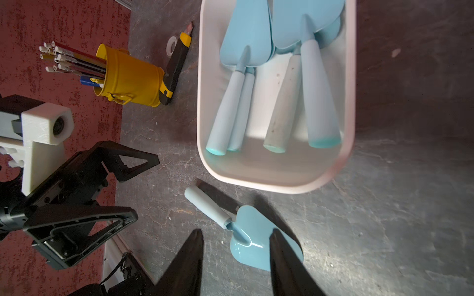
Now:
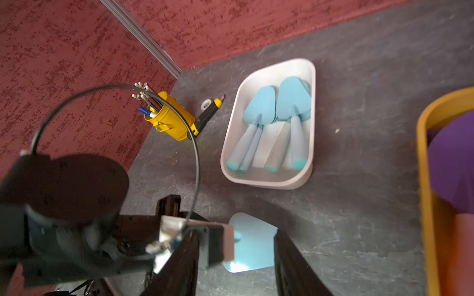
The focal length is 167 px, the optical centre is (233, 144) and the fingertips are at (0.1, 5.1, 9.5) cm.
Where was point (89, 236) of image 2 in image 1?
out of view
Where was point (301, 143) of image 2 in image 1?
[323, 95]
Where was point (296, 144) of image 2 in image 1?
[314, 101]
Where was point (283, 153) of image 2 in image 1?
[292, 117]
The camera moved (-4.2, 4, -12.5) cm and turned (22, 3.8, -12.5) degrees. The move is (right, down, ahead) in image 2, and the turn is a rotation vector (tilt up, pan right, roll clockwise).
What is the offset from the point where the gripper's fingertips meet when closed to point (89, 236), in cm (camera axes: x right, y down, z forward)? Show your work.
Match in image 1: out of view, so can't triangulate
Depth ≈ 13.4 cm
Right of the camera ≈ -11.6 cm
Down from the camera ≈ 6.9 cm
Offset = (right, down, depth) - fingertips = (-11.6, 6.9, 13.4) - (0.1, 5.1, 9.5) = (-11.7, 1.8, 3.9) cm
Would closing now pinch that exact spot? no
